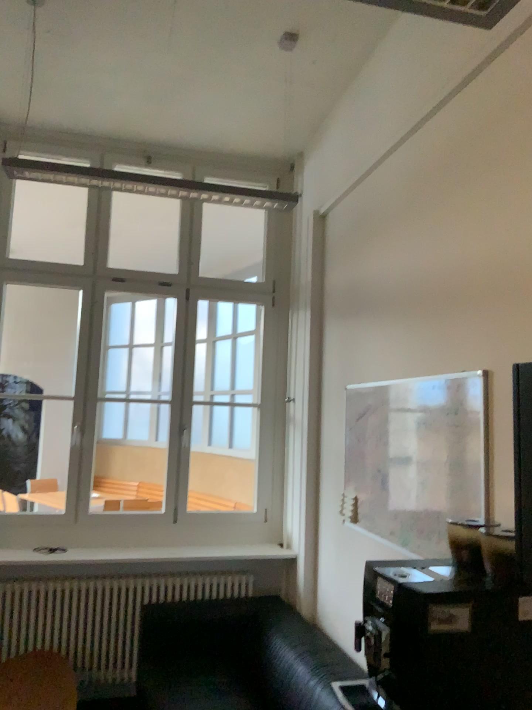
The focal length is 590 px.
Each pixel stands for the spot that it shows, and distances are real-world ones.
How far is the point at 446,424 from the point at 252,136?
246 cm

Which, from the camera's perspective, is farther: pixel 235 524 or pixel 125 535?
pixel 235 524

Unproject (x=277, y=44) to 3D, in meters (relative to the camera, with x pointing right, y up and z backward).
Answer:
(0.06, 1.47, -2.87)

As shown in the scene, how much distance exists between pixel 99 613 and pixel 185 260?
7.54 ft

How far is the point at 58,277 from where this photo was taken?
385 cm

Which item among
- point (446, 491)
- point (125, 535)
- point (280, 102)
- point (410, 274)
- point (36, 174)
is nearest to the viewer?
point (446, 491)

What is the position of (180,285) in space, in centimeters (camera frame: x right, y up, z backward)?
(-58, 42, -404)

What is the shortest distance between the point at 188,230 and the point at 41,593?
2.43 m

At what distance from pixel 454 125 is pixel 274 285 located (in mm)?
2126

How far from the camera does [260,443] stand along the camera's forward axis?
13.7 feet

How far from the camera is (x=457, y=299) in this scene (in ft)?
6.91

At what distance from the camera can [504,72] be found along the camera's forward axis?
190 centimetres

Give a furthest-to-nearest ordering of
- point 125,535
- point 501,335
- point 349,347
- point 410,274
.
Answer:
point 125,535 → point 349,347 → point 410,274 → point 501,335

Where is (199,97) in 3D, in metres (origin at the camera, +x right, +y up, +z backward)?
(-0.37, 1.42, -3.34)

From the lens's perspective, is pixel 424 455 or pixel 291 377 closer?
pixel 424 455

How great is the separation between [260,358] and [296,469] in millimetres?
902

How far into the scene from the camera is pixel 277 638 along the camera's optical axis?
9.79 feet

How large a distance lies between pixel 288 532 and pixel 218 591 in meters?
0.57

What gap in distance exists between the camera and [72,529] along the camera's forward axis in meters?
3.63

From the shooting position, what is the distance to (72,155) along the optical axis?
13.1 ft

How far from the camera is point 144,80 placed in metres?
3.20

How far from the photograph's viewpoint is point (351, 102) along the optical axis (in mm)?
3178

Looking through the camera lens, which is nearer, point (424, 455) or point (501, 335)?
point (501, 335)
